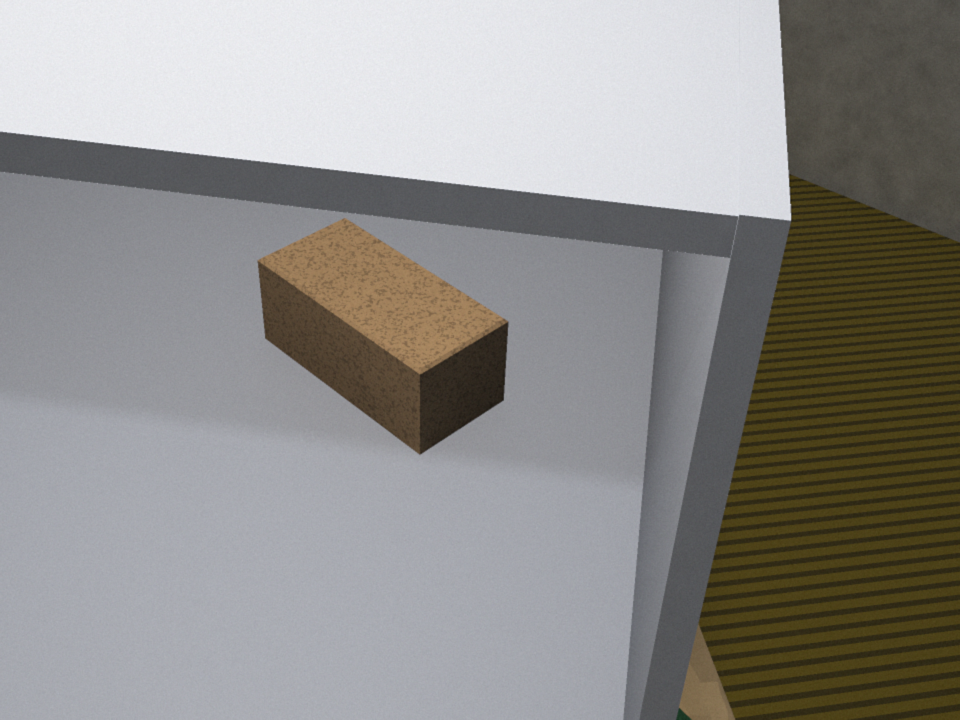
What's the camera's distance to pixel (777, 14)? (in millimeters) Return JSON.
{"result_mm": 175}
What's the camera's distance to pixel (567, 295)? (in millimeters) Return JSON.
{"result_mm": 352}
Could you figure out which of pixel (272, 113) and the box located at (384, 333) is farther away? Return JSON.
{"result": "box located at (384, 333)"}
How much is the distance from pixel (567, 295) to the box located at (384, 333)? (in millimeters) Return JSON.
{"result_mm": 77}
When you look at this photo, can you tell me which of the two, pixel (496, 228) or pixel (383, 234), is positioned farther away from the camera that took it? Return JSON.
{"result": "pixel (383, 234)"}
